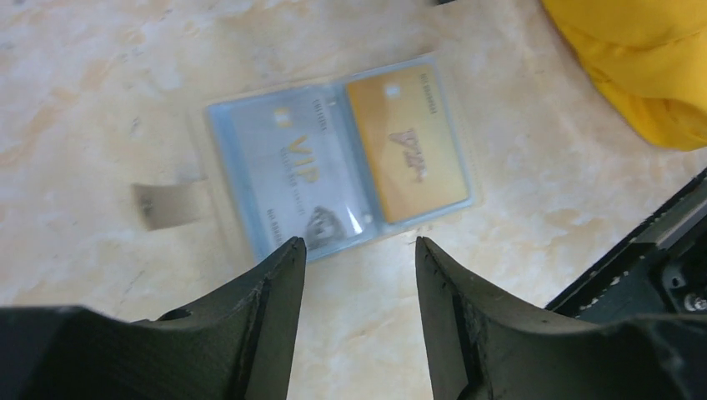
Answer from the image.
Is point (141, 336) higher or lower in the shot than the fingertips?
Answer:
lower
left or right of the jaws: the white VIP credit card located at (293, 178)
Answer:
left
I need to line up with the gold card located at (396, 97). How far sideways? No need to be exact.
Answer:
right 2 centimeters
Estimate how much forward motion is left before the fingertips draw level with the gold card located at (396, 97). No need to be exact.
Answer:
10 centimeters
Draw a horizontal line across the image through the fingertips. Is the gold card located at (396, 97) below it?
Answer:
no
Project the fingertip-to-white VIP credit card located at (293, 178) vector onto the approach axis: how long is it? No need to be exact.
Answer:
6 centimeters
